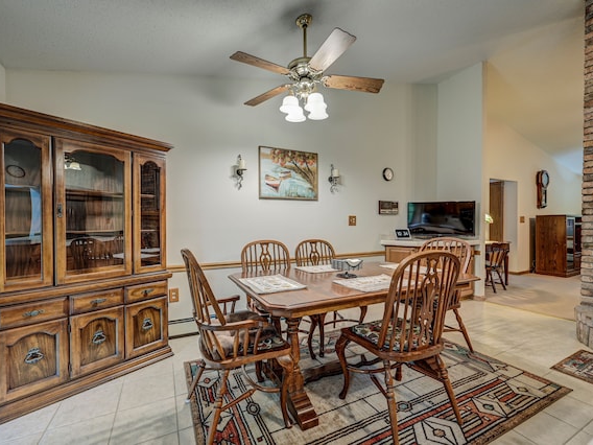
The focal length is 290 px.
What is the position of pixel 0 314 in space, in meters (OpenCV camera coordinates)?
(-1.75, 0.55, 1.68)

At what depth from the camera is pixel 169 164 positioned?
116 inches

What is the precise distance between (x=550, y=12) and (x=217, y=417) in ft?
14.5

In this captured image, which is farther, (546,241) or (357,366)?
(546,241)

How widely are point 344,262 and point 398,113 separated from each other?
3.12 meters

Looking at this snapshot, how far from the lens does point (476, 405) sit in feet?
6.00

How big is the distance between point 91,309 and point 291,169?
2.46 metres

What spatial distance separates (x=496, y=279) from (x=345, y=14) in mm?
5614

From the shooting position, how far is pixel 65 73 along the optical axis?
2.48 m

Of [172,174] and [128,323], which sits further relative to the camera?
[172,174]

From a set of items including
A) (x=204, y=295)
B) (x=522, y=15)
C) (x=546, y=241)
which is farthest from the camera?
(x=546, y=241)

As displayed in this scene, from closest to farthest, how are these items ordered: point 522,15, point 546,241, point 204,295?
point 204,295, point 522,15, point 546,241

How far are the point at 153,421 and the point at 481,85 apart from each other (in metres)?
5.12

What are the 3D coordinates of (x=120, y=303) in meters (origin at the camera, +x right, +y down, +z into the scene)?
(-1.34, 0.62, 2.18)

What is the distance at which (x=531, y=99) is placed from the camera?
483 centimetres

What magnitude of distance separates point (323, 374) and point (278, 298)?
2.79 ft

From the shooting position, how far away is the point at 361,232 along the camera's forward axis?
419cm

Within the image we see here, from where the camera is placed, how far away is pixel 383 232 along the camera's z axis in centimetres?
438

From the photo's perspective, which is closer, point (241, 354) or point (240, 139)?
point (241, 354)

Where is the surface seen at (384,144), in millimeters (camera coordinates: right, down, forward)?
(1305, -1156, 4360)

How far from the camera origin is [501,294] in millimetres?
4613

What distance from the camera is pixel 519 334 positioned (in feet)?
9.76

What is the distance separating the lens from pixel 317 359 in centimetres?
241
